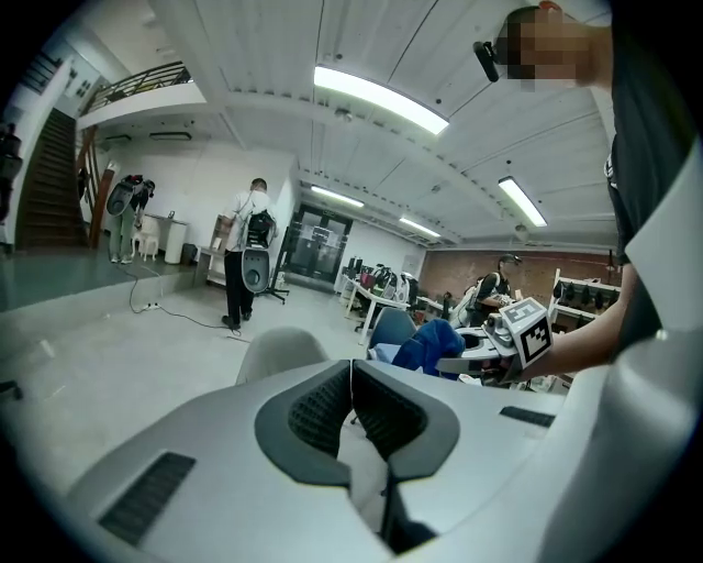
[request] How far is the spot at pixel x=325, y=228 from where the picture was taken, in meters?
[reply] roughly 4.969 m
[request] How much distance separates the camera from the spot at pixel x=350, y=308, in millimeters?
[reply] roughly 4111 mm
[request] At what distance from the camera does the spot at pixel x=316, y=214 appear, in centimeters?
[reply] roughly 488.5 cm
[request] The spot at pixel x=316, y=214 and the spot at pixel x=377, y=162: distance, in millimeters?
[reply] roughly 2726 mm
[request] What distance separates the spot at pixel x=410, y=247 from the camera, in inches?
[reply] roughly 216.3 in
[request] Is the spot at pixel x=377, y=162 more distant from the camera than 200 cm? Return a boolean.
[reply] true
